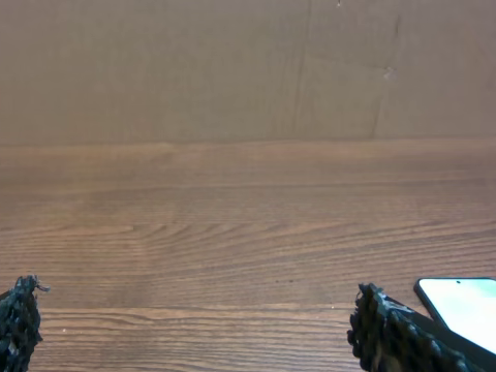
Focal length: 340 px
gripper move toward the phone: 24 centimeters right / 15 centimeters down / 14 centimeters forward
